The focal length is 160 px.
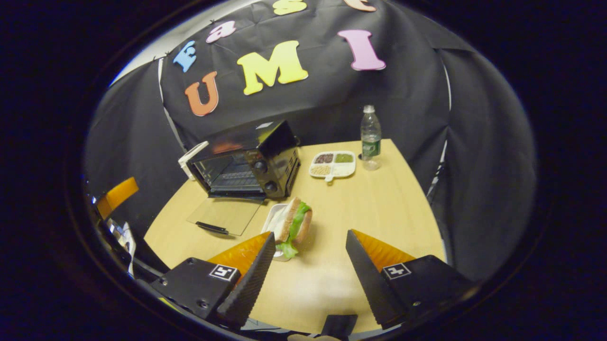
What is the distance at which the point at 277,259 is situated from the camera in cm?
26.9

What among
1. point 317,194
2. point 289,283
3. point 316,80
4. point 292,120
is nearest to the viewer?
point 289,283

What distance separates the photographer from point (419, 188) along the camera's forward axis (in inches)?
13.37

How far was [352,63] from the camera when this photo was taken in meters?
0.466

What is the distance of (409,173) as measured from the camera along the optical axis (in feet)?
1.323

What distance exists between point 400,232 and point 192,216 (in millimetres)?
681

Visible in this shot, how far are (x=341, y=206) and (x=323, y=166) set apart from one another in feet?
0.650

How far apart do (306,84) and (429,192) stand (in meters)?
1.007

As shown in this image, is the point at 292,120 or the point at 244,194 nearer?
the point at 244,194

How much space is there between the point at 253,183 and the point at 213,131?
688 millimetres

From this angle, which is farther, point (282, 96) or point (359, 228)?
point (282, 96)

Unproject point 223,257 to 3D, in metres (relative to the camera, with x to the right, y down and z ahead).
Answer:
(-0.061, 0.071, 0.086)

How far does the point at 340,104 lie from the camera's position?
620 millimetres

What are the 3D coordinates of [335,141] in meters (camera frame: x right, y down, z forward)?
(0.153, -0.183, 0.742)

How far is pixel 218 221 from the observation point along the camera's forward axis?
412 mm

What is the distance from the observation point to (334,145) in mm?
690

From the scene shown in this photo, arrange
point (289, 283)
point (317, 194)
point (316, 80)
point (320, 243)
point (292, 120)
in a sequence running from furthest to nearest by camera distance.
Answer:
point (292, 120) > point (316, 80) > point (317, 194) > point (320, 243) > point (289, 283)

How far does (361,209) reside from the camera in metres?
0.350

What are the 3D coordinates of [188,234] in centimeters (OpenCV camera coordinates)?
(-41.7, 24.9, 38.6)

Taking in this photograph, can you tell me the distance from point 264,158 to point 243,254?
277 mm

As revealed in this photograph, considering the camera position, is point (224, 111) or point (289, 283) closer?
point (289, 283)

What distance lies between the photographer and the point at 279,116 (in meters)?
0.722

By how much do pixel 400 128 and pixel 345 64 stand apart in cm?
42.6
